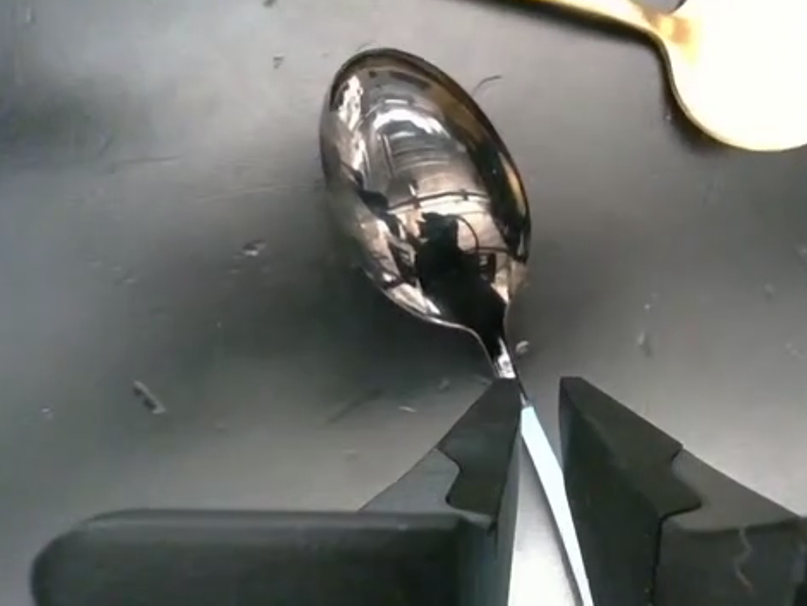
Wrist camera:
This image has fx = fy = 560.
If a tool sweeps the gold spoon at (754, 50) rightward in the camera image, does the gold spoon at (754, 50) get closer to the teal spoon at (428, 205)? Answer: no
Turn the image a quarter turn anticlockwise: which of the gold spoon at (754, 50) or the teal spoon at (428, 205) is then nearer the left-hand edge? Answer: the gold spoon
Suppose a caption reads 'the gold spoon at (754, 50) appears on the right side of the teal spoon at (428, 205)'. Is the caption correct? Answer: yes
